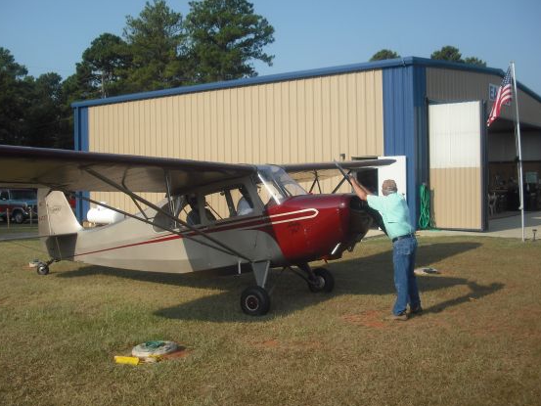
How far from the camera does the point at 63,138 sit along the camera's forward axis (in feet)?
168

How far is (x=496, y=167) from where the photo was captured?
30.2 meters

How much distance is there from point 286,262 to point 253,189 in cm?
124

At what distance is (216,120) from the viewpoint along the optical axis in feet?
70.7

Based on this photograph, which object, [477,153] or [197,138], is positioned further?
[197,138]

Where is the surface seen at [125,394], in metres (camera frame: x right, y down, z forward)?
(-1.27, 1.68, 4.58)

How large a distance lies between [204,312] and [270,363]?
244cm

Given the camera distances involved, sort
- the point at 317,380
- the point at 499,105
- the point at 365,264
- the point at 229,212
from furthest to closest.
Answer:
the point at 499,105 > the point at 365,264 > the point at 229,212 > the point at 317,380

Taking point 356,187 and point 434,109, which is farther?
point 434,109

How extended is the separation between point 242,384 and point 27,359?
247 centimetres

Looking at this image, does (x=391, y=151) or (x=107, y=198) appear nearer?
(x=391, y=151)

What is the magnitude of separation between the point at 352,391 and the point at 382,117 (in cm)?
1461

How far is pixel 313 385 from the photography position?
468 centimetres

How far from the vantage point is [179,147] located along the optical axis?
2270cm

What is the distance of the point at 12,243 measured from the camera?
55.2 feet

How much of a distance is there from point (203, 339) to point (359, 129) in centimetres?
1358

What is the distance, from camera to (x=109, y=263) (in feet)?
32.7

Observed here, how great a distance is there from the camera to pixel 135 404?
4.38 meters

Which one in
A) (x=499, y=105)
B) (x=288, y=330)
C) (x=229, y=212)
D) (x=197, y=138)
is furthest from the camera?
(x=197, y=138)

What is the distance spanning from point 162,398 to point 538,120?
93.2ft

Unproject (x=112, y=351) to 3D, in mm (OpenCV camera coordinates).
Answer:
(-1750, 1652, 5813)

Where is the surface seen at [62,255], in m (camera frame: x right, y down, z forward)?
(-4.31, 1.09, 10.81)

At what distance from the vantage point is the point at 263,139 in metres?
20.3
